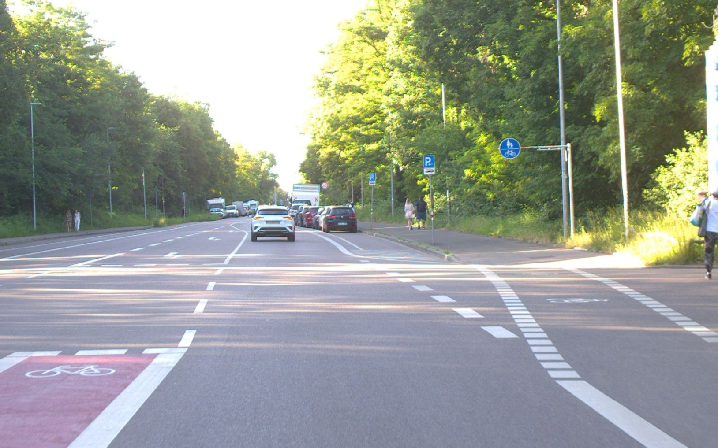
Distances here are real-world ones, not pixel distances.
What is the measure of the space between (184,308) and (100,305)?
1886 mm

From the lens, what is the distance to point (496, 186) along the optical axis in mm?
70092

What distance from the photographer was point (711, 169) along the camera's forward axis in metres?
40.5

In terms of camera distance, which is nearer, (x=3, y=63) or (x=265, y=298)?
(x=265, y=298)

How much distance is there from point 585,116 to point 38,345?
118ft

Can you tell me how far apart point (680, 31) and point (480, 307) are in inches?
1018

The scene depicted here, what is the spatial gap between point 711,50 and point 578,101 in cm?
532

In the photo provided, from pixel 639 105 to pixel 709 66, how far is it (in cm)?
360

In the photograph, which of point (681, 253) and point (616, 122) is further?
point (616, 122)

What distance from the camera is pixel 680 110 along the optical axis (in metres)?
43.4

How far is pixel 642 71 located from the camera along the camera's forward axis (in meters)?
43.6

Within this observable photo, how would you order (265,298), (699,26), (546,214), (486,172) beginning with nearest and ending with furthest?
(265,298)
(699,26)
(546,214)
(486,172)

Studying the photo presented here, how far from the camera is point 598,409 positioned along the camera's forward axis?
11.0m

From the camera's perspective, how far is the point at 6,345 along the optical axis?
1599cm

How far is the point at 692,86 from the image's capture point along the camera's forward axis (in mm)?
44143

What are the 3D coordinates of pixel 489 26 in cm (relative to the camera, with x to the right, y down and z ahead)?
(445, -670, 5154)

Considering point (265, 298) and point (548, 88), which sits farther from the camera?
point (548, 88)

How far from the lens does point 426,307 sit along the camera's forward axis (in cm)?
2062

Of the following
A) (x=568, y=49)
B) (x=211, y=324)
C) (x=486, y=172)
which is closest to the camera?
(x=211, y=324)

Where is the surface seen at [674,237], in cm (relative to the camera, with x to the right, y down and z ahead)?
(736, 31, 3544)

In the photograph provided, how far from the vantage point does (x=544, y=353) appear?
1473 centimetres

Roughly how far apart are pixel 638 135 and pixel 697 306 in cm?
2464

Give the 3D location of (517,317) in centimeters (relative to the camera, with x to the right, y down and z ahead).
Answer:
(199, 117, 1901)
